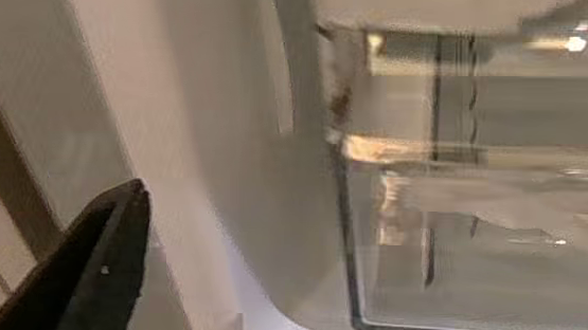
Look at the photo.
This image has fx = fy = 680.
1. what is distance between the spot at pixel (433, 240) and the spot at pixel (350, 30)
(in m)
I get 0.087 m.
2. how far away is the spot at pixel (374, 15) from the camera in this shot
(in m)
Depth: 0.161 m.
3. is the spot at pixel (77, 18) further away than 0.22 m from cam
No.
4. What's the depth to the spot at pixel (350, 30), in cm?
Around 16.5 cm.
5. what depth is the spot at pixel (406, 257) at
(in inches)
Roughly 9.0 in.
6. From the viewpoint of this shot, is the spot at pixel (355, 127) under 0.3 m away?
Yes.
